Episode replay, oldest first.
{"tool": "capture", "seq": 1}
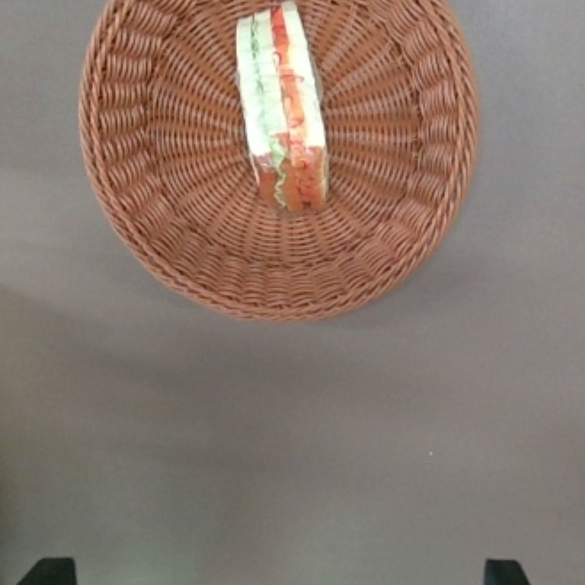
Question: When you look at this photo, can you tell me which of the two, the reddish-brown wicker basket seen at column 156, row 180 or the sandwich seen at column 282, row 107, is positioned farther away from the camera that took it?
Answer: reddish-brown wicker basket

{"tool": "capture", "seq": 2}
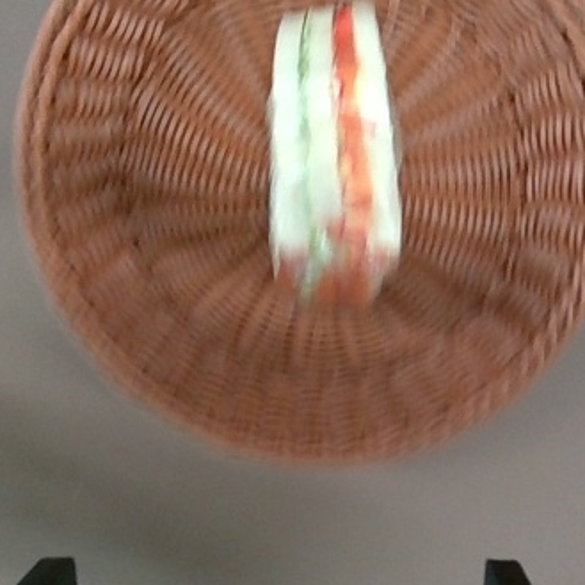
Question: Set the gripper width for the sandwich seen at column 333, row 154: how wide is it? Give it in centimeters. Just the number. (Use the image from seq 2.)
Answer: 5.2

